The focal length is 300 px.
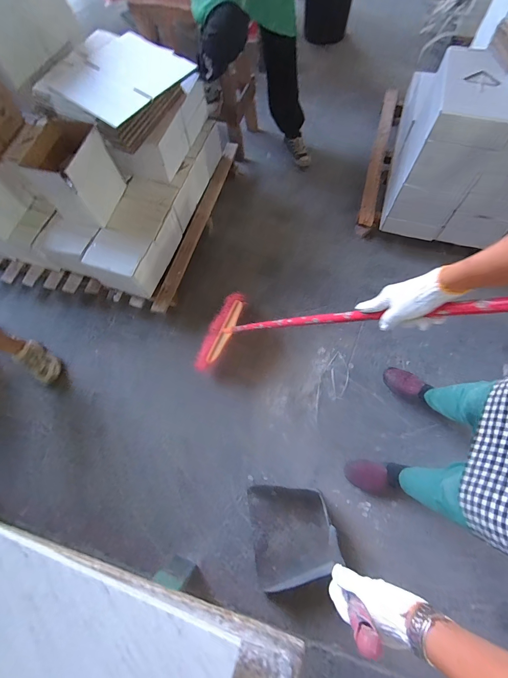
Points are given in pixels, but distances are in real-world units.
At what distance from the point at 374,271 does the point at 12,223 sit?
4.894ft

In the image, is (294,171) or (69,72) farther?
(294,171)

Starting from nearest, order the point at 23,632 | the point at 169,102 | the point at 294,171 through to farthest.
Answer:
the point at 23,632
the point at 169,102
the point at 294,171

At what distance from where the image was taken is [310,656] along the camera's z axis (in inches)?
35.99

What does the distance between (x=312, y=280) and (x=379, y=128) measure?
3.264 feet

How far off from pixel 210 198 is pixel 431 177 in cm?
94.1

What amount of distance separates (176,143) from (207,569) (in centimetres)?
164.7

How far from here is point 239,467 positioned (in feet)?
3.703

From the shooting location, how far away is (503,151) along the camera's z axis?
92.9cm

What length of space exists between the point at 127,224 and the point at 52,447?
89.9 centimetres

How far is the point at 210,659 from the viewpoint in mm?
299

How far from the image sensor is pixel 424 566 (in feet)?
3.298

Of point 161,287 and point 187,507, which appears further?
point 161,287

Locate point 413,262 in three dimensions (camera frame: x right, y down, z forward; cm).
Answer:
(72.2, -34.7, 137.9)

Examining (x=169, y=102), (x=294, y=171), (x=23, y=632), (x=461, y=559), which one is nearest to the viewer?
(x=23, y=632)

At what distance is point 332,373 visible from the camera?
1220 mm

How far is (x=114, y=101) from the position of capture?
1.002m

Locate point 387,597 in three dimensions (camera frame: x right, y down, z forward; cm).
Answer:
(18.6, 36.2, 42.5)

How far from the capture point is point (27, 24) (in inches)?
48.36

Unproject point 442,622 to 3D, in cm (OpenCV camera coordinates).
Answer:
(23.0, 34.4, 37.0)

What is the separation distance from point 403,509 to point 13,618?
3.609 ft

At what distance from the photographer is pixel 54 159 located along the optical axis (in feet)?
3.351
